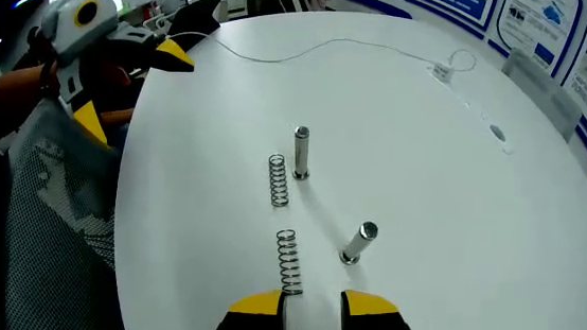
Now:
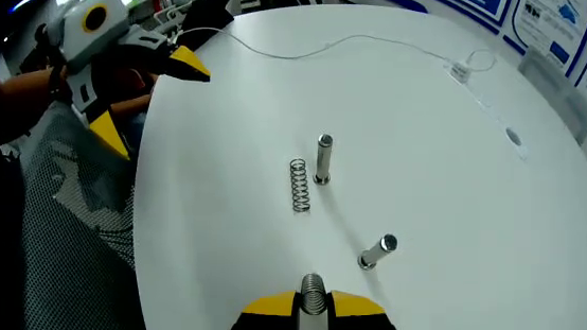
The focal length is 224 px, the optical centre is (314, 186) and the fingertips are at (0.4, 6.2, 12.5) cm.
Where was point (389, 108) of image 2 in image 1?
[369, 107]
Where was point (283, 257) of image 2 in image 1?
[262, 253]
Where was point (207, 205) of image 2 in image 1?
[187, 202]
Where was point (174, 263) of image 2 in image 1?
[154, 262]
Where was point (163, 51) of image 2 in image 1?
[150, 44]
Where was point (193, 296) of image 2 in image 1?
[173, 297]
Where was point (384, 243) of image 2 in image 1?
[363, 230]
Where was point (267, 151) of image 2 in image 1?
[248, 149]
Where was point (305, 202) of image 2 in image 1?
[284, 197]
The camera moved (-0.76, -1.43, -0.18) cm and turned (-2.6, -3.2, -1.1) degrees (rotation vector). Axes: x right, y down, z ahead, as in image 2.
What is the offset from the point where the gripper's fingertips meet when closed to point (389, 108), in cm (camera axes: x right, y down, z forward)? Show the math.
Match in image 1: (369, 107)
Lens distortion: too large to triangulate
Depth by eye ≈ 28.6 cm
Right of the camera ≈ 10.4 cm
Down from the camera ≈ -10.8 cm
From the fingertips = (right, down, depth) - fingertips = (10.4, -10.8, 28.6) - (0.4, 6.2, 12.5) = (10.0, -17.0, 16.1) cm
Is that point where the fingertips would close? no
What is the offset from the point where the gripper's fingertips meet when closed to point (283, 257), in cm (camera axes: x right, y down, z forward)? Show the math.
Match in image 1: (262, 253)
Lens distortion: small
With the camera's turn undone = (262, 253) rotated by (2.6, 3.2, 1.1) degrees = (274, 241)
Shift in y = 241 - 257 = -16 px
Pixels from centre = 241 - 186 = 55 px
Depth = (focal length * move down - pixels from centre * move ahead) / shift = (224 * (-1.43) - 55 * (-0.18)) / (-16) = (-320.32 - (-9.9)) / (-16) = -310.42 / (-16) = 19.4 cm
Right of the camera ≈ -2.8 cm
Down from the camera ≈ 6.4 cm
From the fingertips = (right, down, depth) - fingertips = (-2.8, 6.4, 19.4) - (0.4, 6.2, 12.5) = (-3.2, 0.2, 6.9) cm
Is that point where the fingertips would close? no
